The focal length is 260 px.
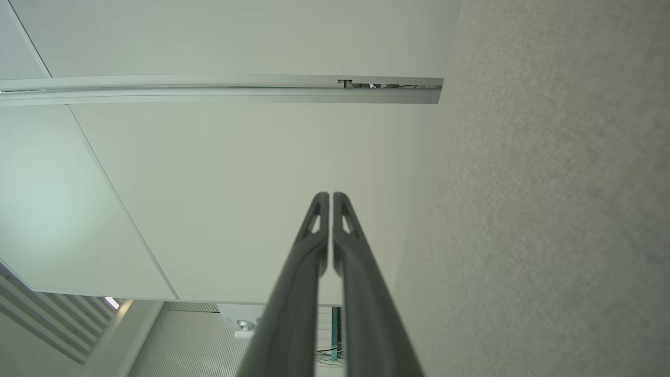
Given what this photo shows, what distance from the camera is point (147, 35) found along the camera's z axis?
0.58 meters

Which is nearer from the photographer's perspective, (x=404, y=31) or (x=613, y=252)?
(x=613, y=252)

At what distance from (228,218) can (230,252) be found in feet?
0.63

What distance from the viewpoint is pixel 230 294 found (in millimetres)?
1194

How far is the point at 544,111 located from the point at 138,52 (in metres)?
0.80

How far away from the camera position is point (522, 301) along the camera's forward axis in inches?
7.03

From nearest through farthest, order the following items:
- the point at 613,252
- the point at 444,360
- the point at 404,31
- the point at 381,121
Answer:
the point at 613,252 → the point at 444,360 → the point at 404,31 → the point at 381,121

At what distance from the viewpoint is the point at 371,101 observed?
656 millimetres

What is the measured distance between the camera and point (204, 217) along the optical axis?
0.92 m

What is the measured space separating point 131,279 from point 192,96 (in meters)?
1.01

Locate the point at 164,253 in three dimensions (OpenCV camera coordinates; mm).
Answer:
(-705, 283, 1048)

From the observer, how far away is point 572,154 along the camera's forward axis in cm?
14.1

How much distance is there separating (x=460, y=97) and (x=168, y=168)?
842 mm

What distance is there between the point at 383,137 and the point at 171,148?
625mm

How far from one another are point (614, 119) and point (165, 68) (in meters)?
0.80

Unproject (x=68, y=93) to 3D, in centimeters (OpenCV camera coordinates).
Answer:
(-72.6, -25.1, 66.5)

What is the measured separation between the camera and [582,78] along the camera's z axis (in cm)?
13.5

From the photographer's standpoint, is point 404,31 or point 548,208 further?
point 404,31

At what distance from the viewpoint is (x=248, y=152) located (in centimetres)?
75.6

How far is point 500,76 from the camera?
0.21 m

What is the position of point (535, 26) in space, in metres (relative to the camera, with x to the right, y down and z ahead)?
(0.139, -0.109, 0.170)

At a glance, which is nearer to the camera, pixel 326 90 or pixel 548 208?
pixel 548 208

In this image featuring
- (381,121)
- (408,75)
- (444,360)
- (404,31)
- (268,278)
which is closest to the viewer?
(444,360)
